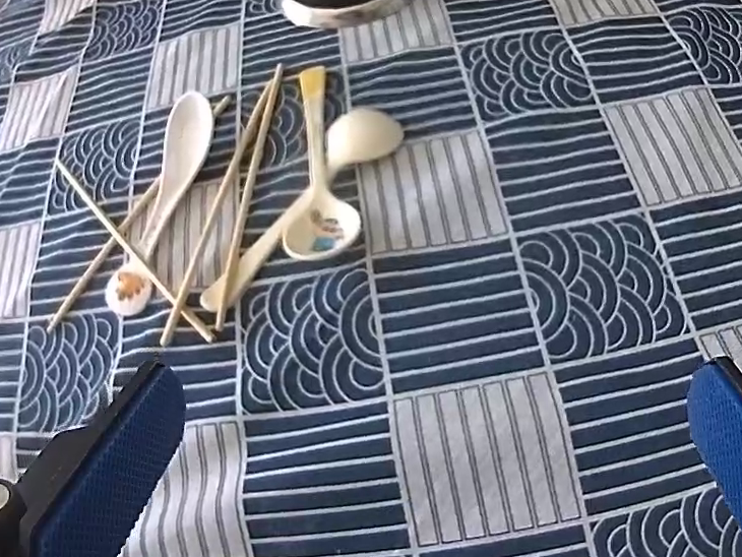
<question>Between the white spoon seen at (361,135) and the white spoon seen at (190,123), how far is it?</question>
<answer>10.9 centimetres.</answer>
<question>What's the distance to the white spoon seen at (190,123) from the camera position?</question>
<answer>36.4 centimetres.</answer>
